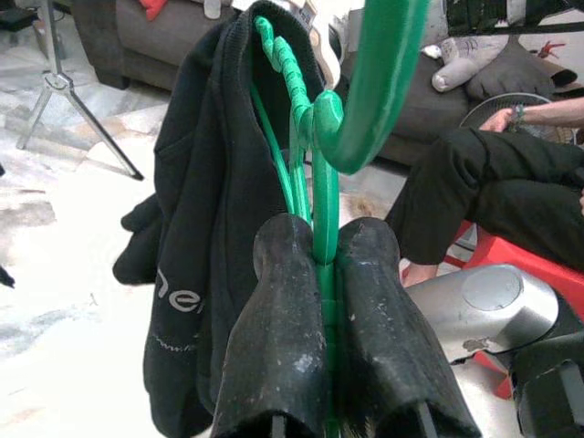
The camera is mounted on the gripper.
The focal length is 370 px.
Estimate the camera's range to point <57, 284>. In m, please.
Its depth is about 0.942 m.
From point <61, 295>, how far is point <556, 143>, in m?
Somewhere around 1.212 m.
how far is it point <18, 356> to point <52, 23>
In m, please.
roughly 0.852 m
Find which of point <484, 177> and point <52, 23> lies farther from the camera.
Point <52, 23> is further.
